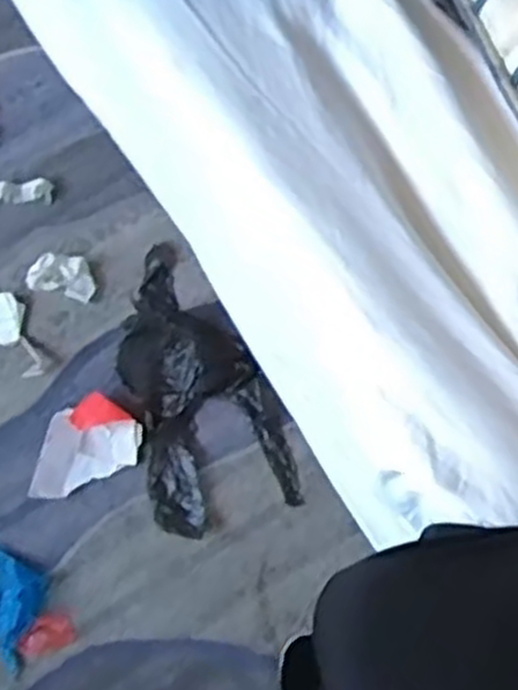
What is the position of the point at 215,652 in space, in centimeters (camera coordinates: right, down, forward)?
(-4.3, 32.1, 90.2)

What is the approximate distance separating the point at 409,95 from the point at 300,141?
0.07 m

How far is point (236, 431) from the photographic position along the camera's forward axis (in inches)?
37.48

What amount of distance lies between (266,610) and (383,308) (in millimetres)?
541

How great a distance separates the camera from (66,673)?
0.92 meters

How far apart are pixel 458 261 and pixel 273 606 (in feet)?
1.82

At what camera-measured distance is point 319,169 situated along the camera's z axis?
474 mm

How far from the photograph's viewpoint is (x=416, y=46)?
1.524 feet

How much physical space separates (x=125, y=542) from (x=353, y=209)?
23.13 inches

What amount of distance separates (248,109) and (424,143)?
10.2 cm

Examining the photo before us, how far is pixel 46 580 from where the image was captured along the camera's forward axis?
943mm

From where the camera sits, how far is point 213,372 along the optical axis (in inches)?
37.61

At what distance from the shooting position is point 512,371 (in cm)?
43.8

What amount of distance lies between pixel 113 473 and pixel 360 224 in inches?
22.64

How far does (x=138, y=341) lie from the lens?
959 mm

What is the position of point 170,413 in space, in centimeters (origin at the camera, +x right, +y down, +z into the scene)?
(-9.5, 7.6, 96.5)

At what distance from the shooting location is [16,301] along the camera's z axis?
1.01 metres

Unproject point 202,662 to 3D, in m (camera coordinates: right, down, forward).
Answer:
(-0.056, 0.332, 0.901)
